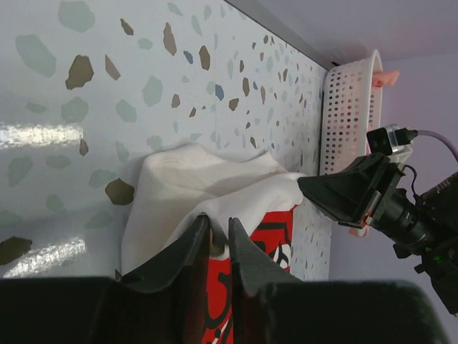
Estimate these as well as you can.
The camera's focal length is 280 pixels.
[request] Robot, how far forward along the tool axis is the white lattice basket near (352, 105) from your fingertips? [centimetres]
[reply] 33.5 cm
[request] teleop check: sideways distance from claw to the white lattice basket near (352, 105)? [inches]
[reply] 8.7 in to the right
